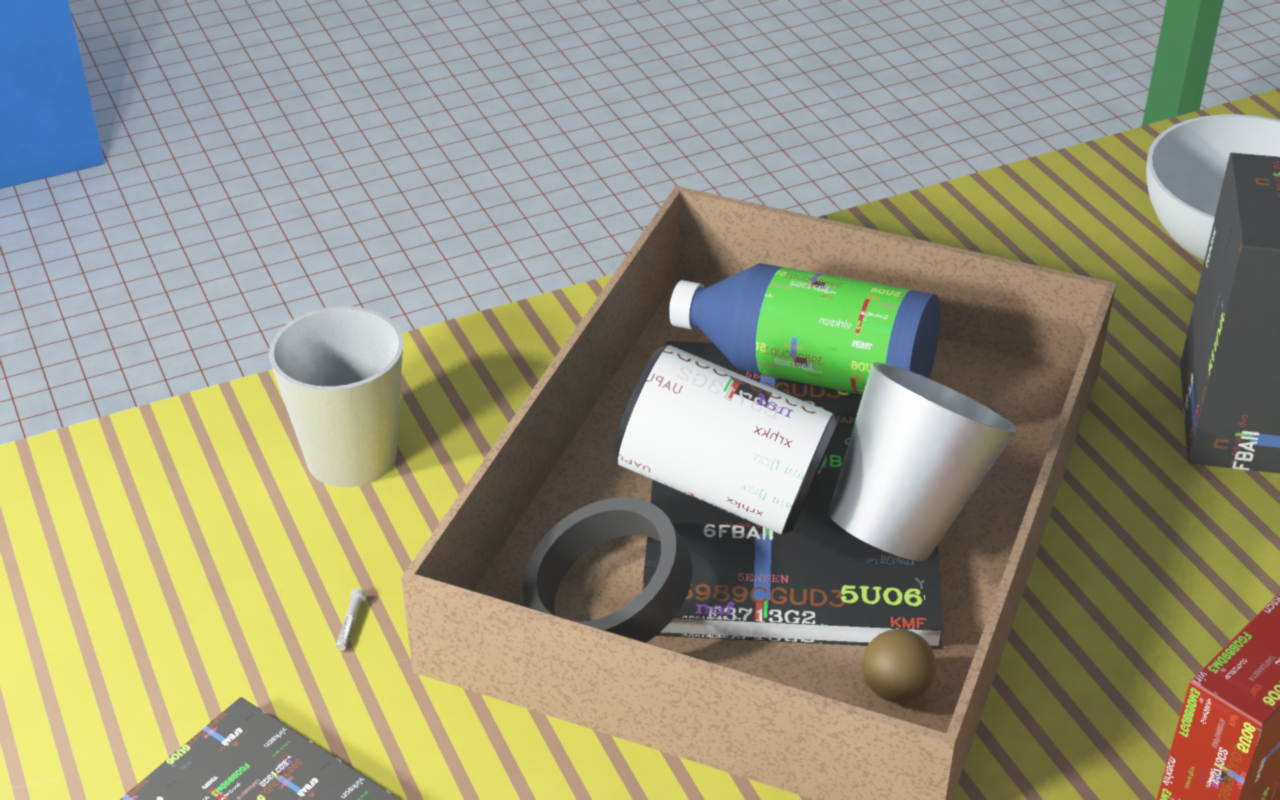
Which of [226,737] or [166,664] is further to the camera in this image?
[166,664]

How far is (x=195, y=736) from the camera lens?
973mm

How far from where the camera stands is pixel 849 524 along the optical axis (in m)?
1.033

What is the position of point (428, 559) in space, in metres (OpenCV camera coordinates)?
(-0.114, 0.086, 0.997)

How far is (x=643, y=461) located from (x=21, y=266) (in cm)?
181.3

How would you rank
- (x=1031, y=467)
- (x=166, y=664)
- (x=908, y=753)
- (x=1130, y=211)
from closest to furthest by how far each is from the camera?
1. (x=908, y=753)
2. (x=166, y=664)
3. (x=1031, y=467)
4. (x=1130, y=211)

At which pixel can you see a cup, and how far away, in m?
(913,461), 1.009 m

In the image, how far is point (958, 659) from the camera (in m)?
1.030

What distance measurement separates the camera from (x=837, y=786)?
3.107 feet

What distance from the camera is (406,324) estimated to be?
2502 mm

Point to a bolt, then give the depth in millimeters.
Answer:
[350,617], 1051 millimeters

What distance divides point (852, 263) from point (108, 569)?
0.515 meters

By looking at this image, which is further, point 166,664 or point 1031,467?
point 1031,467

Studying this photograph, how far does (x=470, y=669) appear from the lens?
100.7 cm

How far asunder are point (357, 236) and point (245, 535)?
158.7cm

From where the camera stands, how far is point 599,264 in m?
2.604

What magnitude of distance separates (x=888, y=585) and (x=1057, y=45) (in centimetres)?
219.9

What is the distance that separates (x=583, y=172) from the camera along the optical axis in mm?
2783

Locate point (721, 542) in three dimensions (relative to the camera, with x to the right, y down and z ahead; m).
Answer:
(0.047, 0.083, 1.079)
